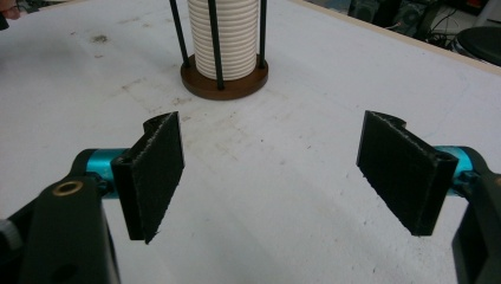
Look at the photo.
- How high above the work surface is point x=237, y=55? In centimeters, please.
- about 3.9 centimetres
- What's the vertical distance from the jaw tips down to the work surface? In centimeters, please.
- about 9.2 centimetres
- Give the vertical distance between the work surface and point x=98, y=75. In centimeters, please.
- about 0.0 centimetres
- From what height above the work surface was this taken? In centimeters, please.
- about 17.9 centimetres
